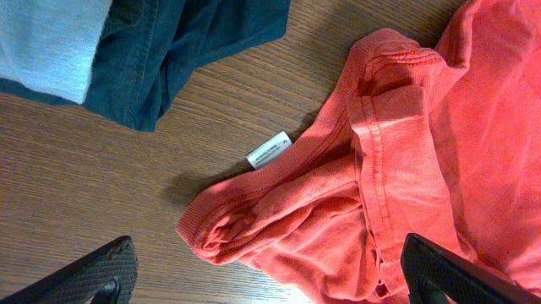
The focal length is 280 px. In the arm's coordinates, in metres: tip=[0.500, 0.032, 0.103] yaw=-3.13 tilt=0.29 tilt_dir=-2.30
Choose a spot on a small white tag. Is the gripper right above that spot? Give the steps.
Small white tag: at (262, 156)
Where the gripper would land: (241, 163)
Gap right in the picture ~ 0.015 m
Gap up in the picture ~ 0.005 m
Picture right, in the arm's axes = (cos(yaw), sin(yaw)) = (cos(-3.13), sin(-3.13)) = (-1.000, -0.012)
Picture up, in the arm's axes = (-sin(yaw), cos(yaw)) = (0.012, -1.000)
Move = gap right * picture right + gap up * picture up = 0.015 * (-1.000, -0.012) + 0.005 * (0.012, -1.000) = (-0.015, -0.005) m
New position = tip + move = (0.500, 0.032) + (-0.015, -0.005) = (0.485, 0.027) m
Length of the move = sqrt((-0.015)**2 + (-0.005)**2) = 0.016 m
Lined up (within 0.02 m)? 0.016 < 0.02, so yes
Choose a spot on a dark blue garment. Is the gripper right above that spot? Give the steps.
Dark blue garment: at (166, 36)
Where the gripper would land: (241, 163)
Gap right in the picture ~ -0.040 m
Gap up in the picture ~ 0.079 m
Picture right, in the arm's axes = (cos(yaw), sin(yaw)) = (cos(-3.13), sin(-3.13)) = (-1.000, -0.012)
Picture up, in the arm's axes = (-sin(yaw), cos(yaw)) = (0.012, -1.000)
Move = gap right * picture right + gap up * picture up = -0.040 * (-1.000, -0.012) + 0.079 * (0.012, -1.000) = (0.041, -0.079) m
New position = tip + move = (0.500, 0.032) + (0.041, -0.079) = (0.541, -0.047) m
Length of the move = sqrt(0.041**2 + (-0.079)**2) = 0.089 m
Lined up (within 0.02 m)? 0.089 >= 0.02, so no
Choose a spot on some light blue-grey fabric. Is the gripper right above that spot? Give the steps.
Light blue-grey fabric: at (49, 28)
Where the gripper would land: (241, 163)
Gap right in the picture ~ -0.074 m
Gap up in the picture ~ 0.075 m
Picture right, in the arm's axes = (cos(yaw), sin(yaw)) = (cos(-3.13), sin(-3.13)) = (-1.000, -0.012)
Picture up, in the arm's axes = (-sin(yaw), cos(yaw)) = (0.012, -1.000)
Move = gap right * picture right + gap up * picture up = -0.074 * (-1.000, -0.012) + 0.075 * (0.012, -1.000) = (0.075, -0.074) m
New position = tip + move = (0.500, 0.032) + (0.075, -0.074) = (0.575, -0.042) m
Length of the move = sqrt(0.075**2 + (-0.074)**2) = 0.105 m
Lined up (within 0.02 m)? 0.105 >= 0.02, so no
